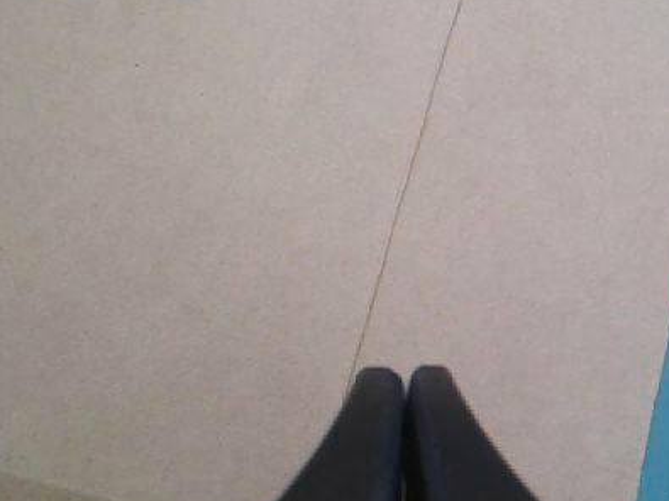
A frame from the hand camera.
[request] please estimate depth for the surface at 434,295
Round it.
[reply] roughly 28 cm
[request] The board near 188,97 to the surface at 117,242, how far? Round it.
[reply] roughly 6 cm
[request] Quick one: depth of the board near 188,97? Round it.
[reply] roughly 29 cm
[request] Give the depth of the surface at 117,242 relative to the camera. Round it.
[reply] roughly 29 cm
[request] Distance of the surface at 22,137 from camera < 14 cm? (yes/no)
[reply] no
